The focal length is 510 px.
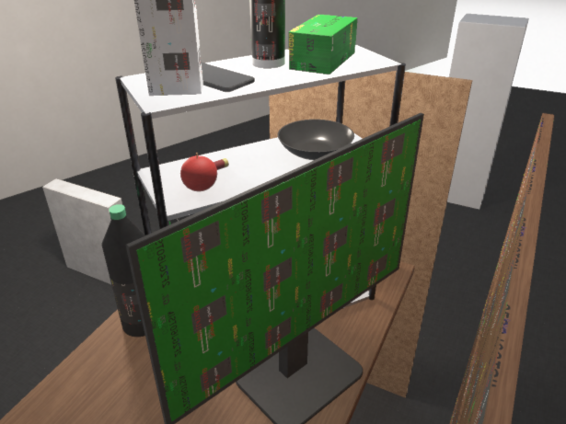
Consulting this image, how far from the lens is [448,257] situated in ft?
9.324

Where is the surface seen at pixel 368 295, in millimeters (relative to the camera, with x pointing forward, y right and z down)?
(1204, 201, 197)

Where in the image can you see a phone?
(224, 78)

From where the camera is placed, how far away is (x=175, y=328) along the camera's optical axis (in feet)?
2.314

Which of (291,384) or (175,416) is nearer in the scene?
(175,416)

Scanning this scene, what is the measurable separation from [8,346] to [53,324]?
21.3cm

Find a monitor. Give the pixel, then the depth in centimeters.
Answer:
[274,280], 81.8 centimeters

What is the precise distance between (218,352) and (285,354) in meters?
0.210

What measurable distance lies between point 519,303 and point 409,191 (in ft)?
1.477

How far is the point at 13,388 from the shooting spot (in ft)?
6.886

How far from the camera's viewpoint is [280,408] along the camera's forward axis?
948 mm

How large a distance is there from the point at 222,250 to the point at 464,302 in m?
2.130

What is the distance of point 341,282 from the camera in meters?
0.971

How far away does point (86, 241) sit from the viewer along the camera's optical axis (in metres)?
2.542

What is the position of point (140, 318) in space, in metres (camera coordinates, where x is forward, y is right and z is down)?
(1.076, -0.307, 0.230)

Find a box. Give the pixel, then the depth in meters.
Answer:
(322, 43), 0.834 meters

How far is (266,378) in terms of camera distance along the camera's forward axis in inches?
39.54

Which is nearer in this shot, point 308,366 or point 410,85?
point 308,366

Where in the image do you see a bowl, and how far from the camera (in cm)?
(315, 137), 105.6 cm

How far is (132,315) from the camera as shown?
1067 mm

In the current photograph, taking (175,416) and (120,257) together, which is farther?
(120,257)
